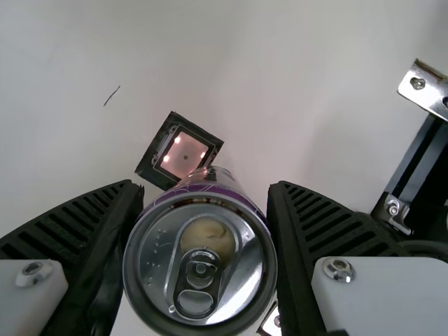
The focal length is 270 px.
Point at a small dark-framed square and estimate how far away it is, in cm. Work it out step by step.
Location: (183, 147)
Opposite edges: (160, 187), (197, 126)
Size in pixels = √((197 − 160)² + (187 − 126)²) = 71 px
Actual size ≈ 7.0 cm
Depth = focal length × actual size / size in pixels = 270 × 7.0 / 71 = 26.6 cm
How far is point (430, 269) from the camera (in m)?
0.067
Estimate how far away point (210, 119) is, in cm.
26.4
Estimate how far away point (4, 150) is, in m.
0.259
